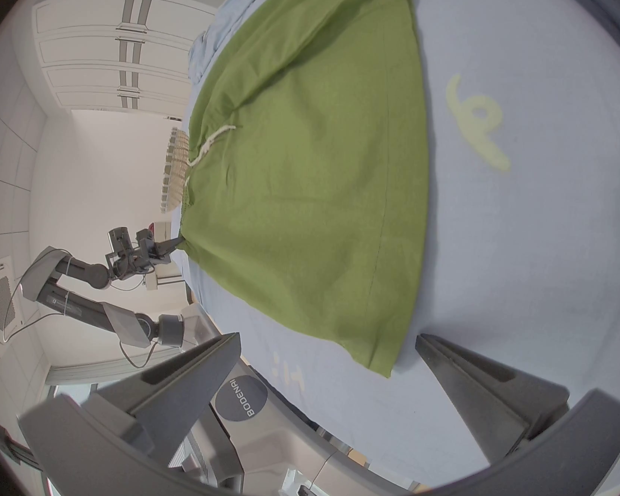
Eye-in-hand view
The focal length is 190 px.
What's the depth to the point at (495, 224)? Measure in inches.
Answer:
2.2 inches
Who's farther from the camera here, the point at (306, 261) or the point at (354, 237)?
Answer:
the point at (306, 261)
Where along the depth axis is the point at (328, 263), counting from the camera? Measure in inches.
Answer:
4.6 inches
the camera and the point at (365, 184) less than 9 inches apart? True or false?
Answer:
true
